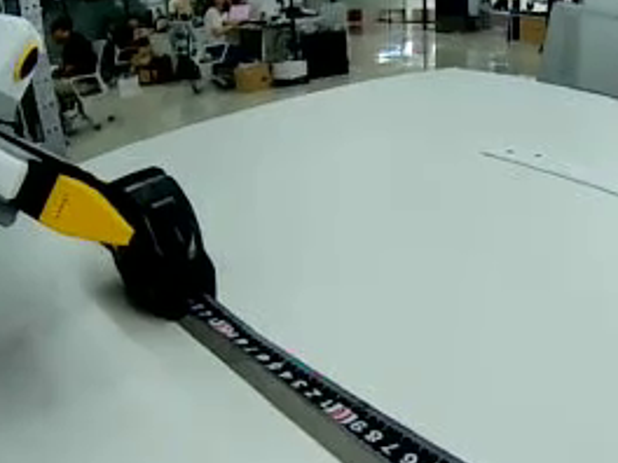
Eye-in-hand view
The range from the camera to the point at (x=577, y=408) is 0.215 meters.
The range from the camera to the case at (x=160, y=258) is 0.293 meters.
The range from the camera to the point at (x=579, y=17) is 1.177 meters.
The range from the camera to the point at (x=36, y=73) is 0.976 meters.
The range from the camera to the point at (x=307, y=125) is 0.709 meters.
The range from the camera to the point at (x=232, y=436) is 0.221 meters.
